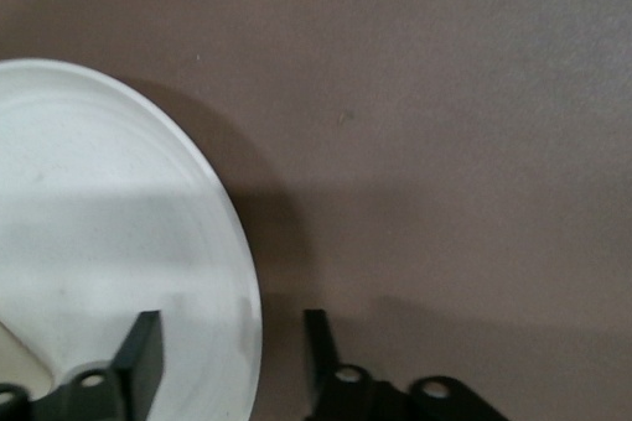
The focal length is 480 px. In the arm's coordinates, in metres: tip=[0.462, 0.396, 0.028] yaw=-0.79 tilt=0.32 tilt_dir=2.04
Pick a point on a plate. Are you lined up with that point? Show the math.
Plate: at (35, 195)
Going straight down, the gripper lands at: (247, 318)
Gap right in the picture ≈ -0.101 m
Gap up in the picture ≈ 0.045 m
Picture right, in the arm's axes = (cos(yaw), sin(yaw)) = (cos(-0.79), sin(-0.79)) = (0.704, -0.710)
Picture up, in the arm's axes = (-sin(yaw), cos(yaw)) = (0.710, 0.704)
Move = gap right × picture right + gap up × picture up = -0.101 × (0.704, -0.710) + 0.045 × (0.710, 0.704) = (-0.039, 0.103) m
New position = tip + move = (0.462, 0.396) + (-0.039, 0.103) = (0.423, 0.499) m
Distance to move = √((-0.039)² + 0.103²) = 0.110 m
Lined up (within 0.02 m)? 0.110 ≥ 0.02, so no
